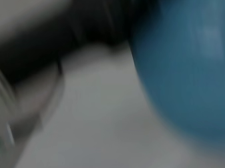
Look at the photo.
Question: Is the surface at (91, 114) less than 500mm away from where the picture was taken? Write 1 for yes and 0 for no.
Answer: 0

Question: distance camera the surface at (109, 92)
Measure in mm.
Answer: ~703mm.

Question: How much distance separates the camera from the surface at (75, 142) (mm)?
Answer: ~698mm.

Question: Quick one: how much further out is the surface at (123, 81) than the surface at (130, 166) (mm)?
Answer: ~133mm.

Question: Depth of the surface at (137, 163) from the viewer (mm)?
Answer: ~541mm.

